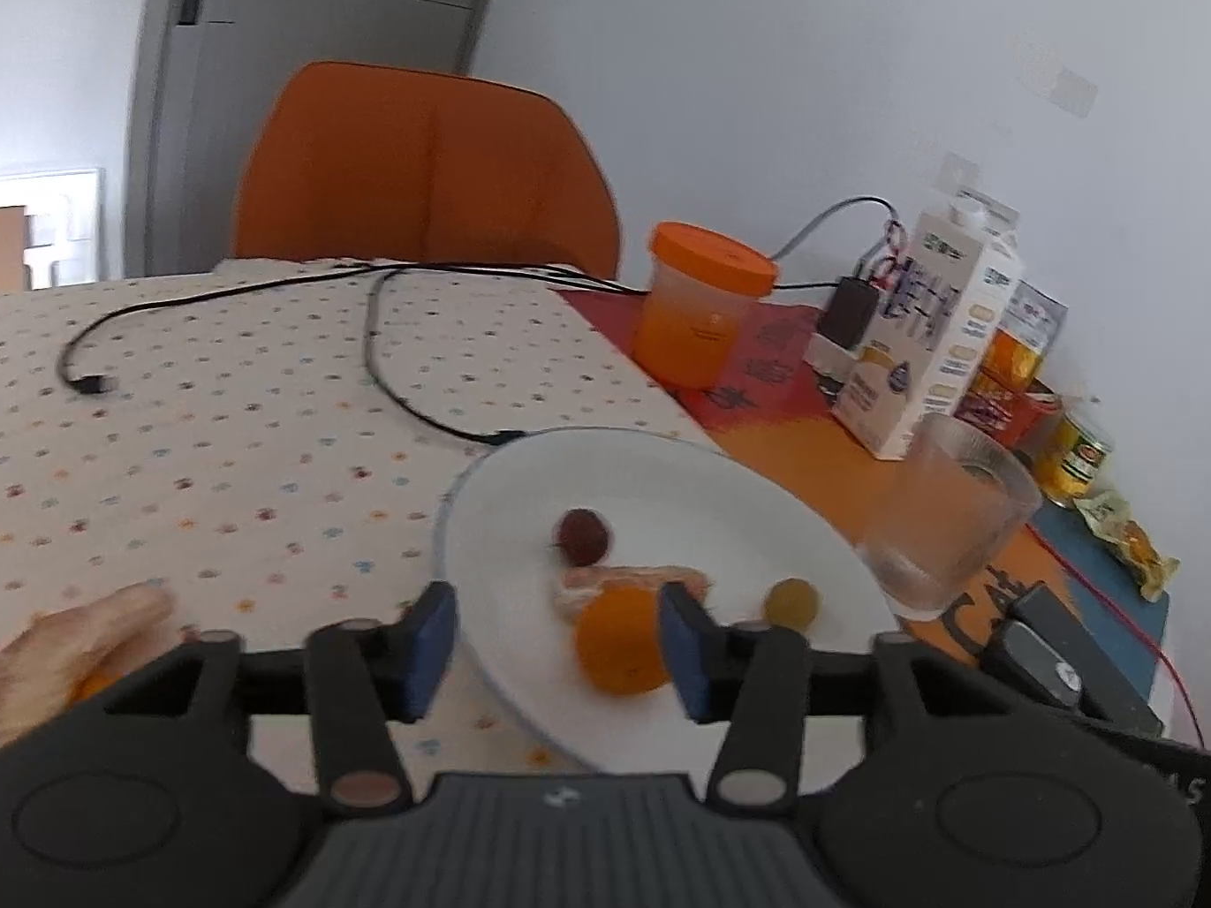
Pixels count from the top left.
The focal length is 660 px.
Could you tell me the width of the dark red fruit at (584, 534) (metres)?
approx. 0.024 metres
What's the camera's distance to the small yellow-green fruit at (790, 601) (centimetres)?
approx. 27.8 centimetres
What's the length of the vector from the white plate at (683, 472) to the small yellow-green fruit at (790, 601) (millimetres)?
approx. 89 millimetres
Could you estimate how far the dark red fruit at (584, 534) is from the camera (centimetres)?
approx. 28.1 centimetres
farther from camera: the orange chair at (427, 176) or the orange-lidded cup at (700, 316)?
the orange chair
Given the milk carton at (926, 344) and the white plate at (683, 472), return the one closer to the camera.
the white plate
